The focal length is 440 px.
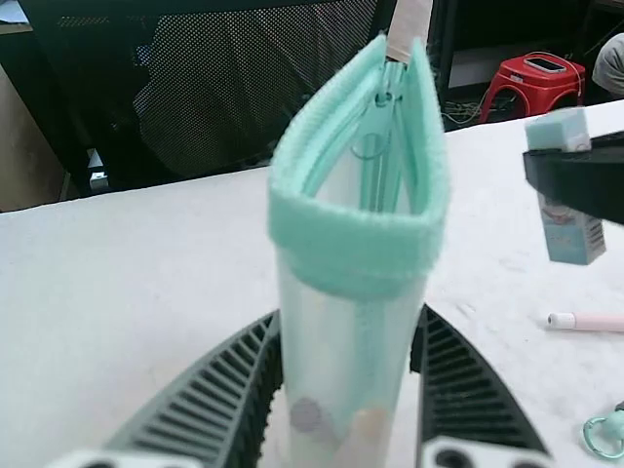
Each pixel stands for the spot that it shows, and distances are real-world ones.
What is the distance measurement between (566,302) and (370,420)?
26.5cm

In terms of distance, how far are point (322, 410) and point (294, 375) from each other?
14 millimetres

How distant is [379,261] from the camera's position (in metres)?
0.08

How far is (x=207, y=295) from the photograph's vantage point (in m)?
0.35

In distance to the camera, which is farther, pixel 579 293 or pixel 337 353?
pixel 579 293

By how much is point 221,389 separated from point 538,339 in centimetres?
27.0

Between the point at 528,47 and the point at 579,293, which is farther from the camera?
the point at 528,47

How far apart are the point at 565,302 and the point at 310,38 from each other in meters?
0.44

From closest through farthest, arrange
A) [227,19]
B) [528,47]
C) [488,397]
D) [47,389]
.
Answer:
[488,397] < [47,389] < [227,19] < [528,47]

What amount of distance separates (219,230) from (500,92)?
4.435 ft

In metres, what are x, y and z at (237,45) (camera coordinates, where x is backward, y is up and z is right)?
(-0.553, 0.238, -0.094)

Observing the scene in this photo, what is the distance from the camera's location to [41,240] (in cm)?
41.7

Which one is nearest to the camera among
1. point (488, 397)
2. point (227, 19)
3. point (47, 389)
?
point (488, 397)

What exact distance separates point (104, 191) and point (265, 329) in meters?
0.71

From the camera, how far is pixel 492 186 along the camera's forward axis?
459 millimetres

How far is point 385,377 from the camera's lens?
0.374 ft

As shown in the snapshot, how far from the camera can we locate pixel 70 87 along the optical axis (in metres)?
0.57

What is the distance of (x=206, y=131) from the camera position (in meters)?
0.63

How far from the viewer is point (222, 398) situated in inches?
3.72

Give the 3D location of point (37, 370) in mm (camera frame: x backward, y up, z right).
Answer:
(-301, -92, -188)

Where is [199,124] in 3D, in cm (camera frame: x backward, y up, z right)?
(-62.2, 15.7, -15.9)

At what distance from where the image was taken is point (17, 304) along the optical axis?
1.159 feet
